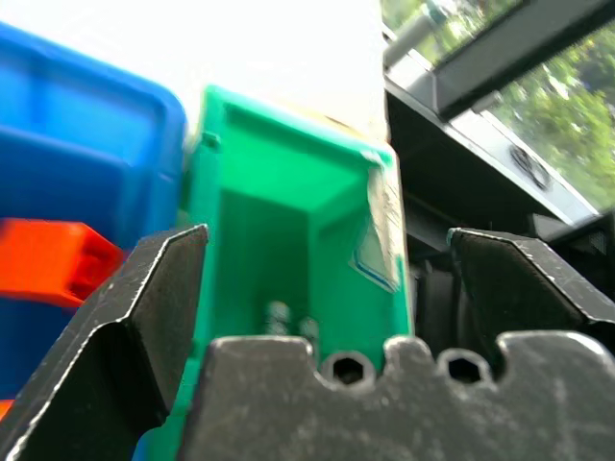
Camera distance of the spot at pixel (205,364)?
A: 1.4 cm
B: 2.7 cm
C: 5.2 cm
C

How far is the spot at pixel (161,132) from me, looking through this camera?
A: 39.2 cm
B: 9.4 cm
C: 4.6 cm
D: 19.2 cm
D

Can you tell me whether the spot at pixel (125,403) or the spot at pixel (402,312) is closer to the camera?
A: the spot at pixel (125,403)
B: the spot at pixel (402,312)
A

Between the spot at pixel (363,291) and the spot at pixel (536,302), which is nearer the lens?
A: the spot at pixel (536,302)
B: the spot at pixel (363,291)
A

The spot at pixel (125,403) to the spot at pixel (536,302), how far?
A: 3.7 cm
B: 7.3 cm
B

What's the z-distance of the spot at pixel (522,327) from the camera?
A: 13.4 cm
B: 7.2 cm
B

